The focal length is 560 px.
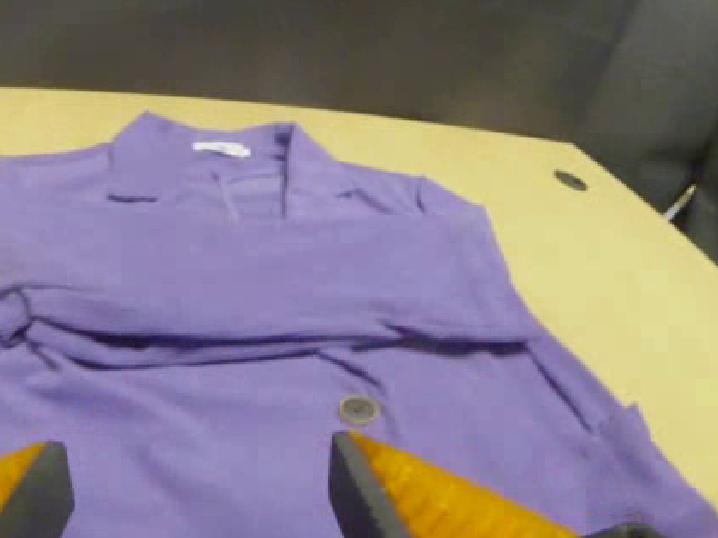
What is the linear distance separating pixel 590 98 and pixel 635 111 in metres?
0.118

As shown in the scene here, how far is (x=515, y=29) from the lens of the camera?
2.404 feet

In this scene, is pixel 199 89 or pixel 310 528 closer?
pixel 310 528

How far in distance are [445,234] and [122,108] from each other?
0.413 m

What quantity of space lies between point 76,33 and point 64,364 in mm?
528

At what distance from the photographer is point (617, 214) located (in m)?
0.713

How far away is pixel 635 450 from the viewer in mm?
304

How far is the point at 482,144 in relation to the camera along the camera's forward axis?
0.779 metres

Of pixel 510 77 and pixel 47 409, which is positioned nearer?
pixel 47 409

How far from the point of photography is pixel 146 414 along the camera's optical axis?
25.3cm

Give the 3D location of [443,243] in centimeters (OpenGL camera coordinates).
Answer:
(6.4, 2.0, -40.7)

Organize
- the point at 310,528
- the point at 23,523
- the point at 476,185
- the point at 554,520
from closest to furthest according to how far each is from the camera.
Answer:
the point at 23,523 → the point at 310,528 → the point at 554,520 → the point at 476,185

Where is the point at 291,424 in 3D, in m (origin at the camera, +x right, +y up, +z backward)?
(-0.032, -0.093, -0.278)

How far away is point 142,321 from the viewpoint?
0.875ft

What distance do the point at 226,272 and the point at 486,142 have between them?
585 millimetres

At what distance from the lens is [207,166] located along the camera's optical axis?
471mm

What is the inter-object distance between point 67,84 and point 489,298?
1.928ft

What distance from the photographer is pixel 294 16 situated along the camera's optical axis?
2.053ft

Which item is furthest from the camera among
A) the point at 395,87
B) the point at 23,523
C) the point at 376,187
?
the point at 395,87

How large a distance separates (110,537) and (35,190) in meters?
0.296

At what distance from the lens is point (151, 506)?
0.720 feet

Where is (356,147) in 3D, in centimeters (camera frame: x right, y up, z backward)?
(0.0, 16.1, -63.4)
